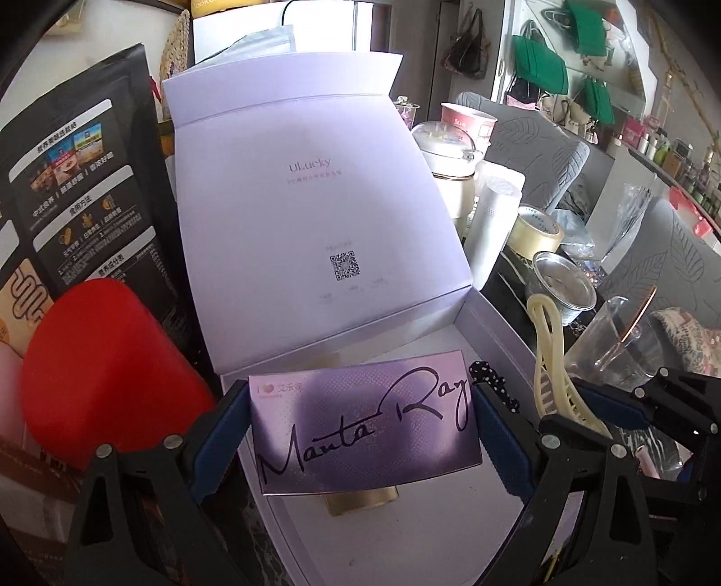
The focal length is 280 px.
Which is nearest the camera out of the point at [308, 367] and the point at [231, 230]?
The point at [231, 230]

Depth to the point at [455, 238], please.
9.2 inches

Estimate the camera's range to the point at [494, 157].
22.3 inches

